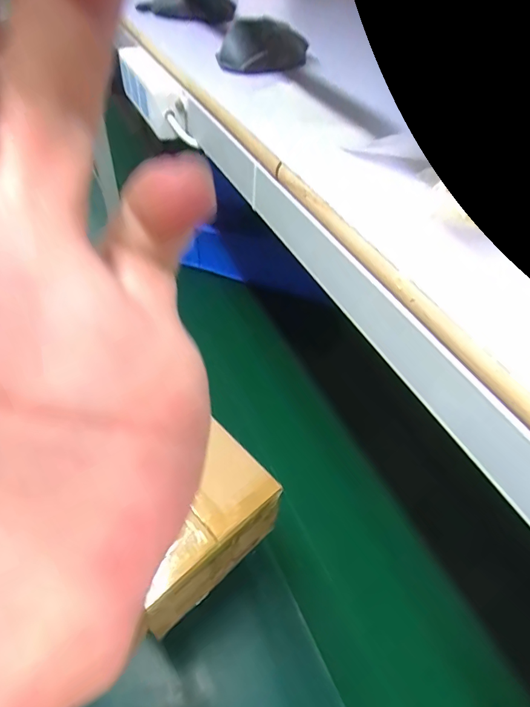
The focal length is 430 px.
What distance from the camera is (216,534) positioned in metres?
0.482

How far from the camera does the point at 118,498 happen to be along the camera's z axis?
2.67 inches

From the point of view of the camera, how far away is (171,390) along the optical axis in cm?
6.7

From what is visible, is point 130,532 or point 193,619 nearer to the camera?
point 130,532

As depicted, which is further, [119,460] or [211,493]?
[211,493]

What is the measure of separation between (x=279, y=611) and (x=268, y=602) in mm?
21

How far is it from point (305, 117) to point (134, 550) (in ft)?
1.311

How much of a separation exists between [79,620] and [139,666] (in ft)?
2.275

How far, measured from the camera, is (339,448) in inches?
42.24

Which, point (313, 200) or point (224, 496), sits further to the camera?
point (224, 496)

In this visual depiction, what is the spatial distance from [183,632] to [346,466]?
53.8 cm

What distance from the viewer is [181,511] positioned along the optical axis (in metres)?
0.077

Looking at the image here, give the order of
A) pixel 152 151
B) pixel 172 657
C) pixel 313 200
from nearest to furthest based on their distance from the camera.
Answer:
pixel 313 200 < pixel 152 151 < pixel 172 657

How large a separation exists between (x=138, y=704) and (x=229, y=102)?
776 millimetres

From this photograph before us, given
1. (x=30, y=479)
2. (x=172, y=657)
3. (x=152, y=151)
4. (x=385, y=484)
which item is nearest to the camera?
(x=30, y=479)

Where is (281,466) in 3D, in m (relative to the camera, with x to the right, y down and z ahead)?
(0.039, 0.273, 1.050)

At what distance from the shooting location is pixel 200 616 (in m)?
0.667

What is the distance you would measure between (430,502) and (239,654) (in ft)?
1.833

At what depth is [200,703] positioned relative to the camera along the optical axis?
615 millimetres

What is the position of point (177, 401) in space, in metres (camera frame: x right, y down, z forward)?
(-0.014, 0.007, 0.068)

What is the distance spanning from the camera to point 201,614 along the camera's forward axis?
669 mm

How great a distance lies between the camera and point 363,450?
1.055 meters

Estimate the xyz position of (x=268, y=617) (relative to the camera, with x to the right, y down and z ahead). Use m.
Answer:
(0.005, 0.412, 0.679)
